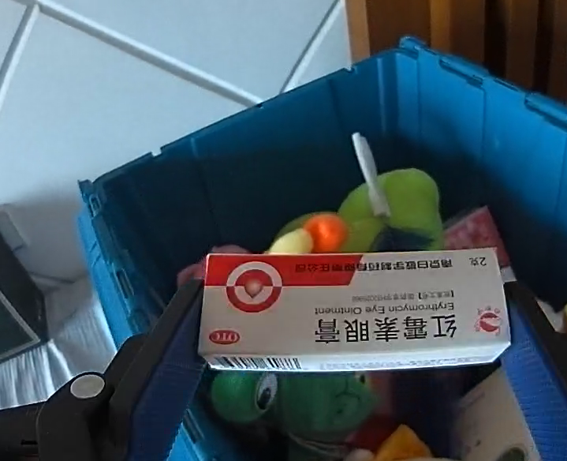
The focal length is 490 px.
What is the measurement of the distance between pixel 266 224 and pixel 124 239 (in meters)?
0.18

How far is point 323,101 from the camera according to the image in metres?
0.52

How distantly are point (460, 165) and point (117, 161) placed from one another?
50.6 centimetres

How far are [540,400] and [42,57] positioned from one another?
27.06 inches

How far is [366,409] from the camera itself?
0.983 ft

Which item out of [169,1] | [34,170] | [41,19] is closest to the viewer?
[41,19]

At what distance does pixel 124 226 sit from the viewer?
1.508 feet

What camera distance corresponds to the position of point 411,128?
0.58 meters

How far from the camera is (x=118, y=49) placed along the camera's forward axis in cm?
62.9

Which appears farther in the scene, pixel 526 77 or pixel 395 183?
pixel 526 77

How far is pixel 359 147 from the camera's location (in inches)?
17.36

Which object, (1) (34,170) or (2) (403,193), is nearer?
(2) (403,193)

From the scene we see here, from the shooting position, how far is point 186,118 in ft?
2.42

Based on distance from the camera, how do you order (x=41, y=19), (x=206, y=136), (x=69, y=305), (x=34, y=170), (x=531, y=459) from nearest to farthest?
1. (x=531, y=459)
2. (x=206, y=136)
3. (x=41, y=19)
4. (x=34, y=170)
5. (x=69, y=305)

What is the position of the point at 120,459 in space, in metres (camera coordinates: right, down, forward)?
(-0.028, 0.039, 0.073)

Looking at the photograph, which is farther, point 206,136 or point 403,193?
point 206,136

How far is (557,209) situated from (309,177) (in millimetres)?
274

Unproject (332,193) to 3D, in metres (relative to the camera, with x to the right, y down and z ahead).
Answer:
(0.058, -0.043, 0.577)

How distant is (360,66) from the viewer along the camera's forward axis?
0.53 m

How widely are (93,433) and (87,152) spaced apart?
2.264 feet

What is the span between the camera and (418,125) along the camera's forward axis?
56.2 centimetres

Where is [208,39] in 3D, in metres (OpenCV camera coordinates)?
(-0.117, -0.278, 0.677)

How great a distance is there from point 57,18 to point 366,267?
62.8cm
